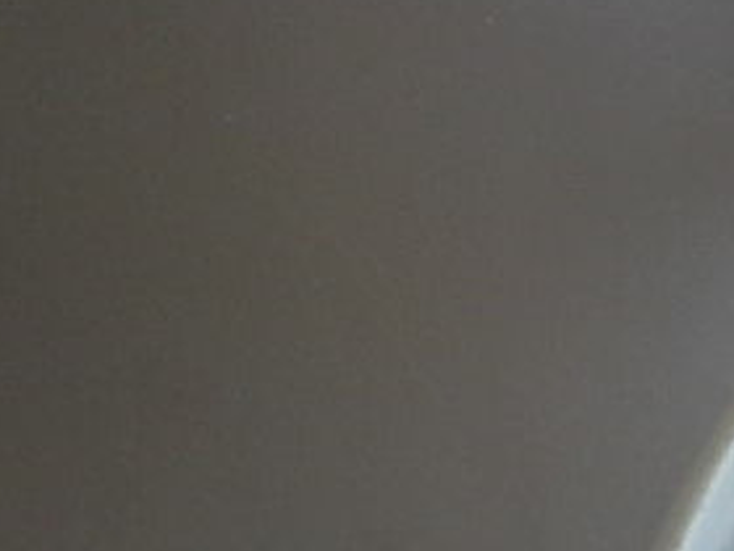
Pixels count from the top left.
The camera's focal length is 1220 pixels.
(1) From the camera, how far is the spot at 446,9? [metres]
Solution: 0.321
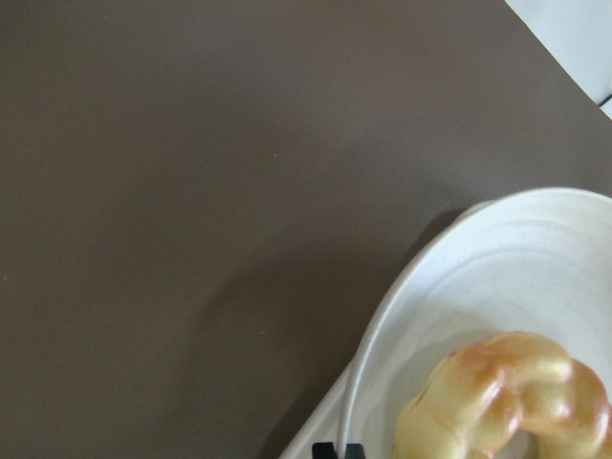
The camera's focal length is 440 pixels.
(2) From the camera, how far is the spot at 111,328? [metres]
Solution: 0.195
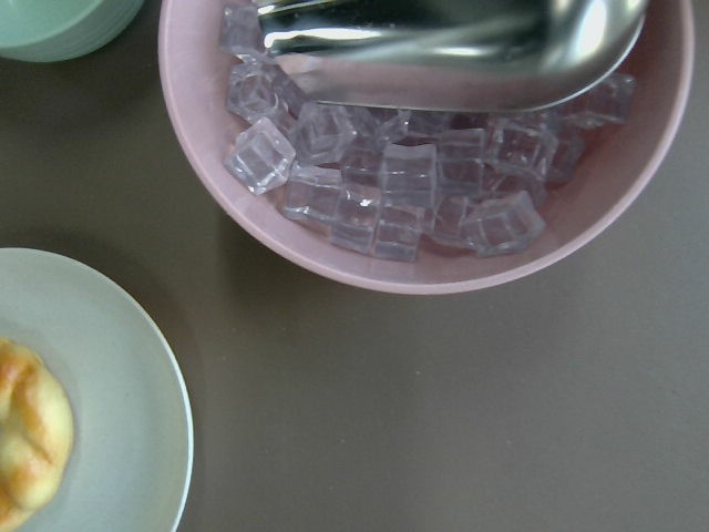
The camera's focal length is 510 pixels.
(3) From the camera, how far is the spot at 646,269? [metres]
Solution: 0.284
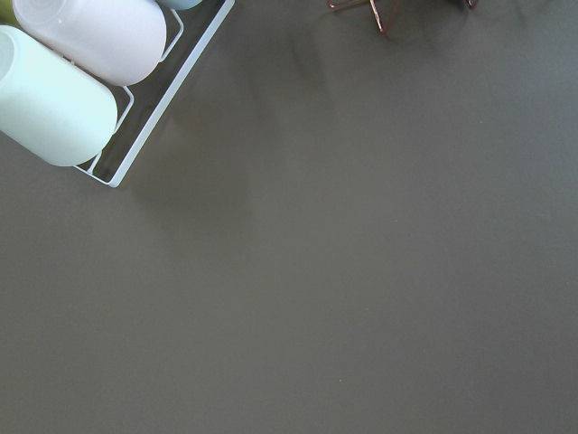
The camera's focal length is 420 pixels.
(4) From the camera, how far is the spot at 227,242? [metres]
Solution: 0.390
